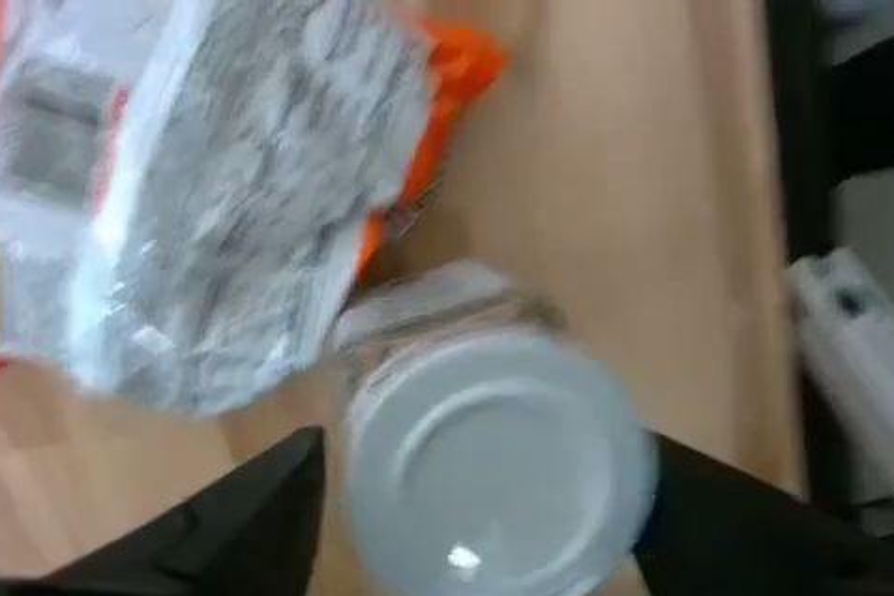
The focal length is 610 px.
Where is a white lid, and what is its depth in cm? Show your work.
Position in the image: (501, 476)
Edge pixels: (352, 514), (650, 442)
Apparent size = √((650 - 352)² + (514 - 442)²) = 307 px
Actual size ≈ 4.1 cm
Depth = focal length × actual size / apparent size = 610 × 4.1 / 307 = 8.1 cm
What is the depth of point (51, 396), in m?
0.18
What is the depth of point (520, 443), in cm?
7.9
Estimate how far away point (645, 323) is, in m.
0.19
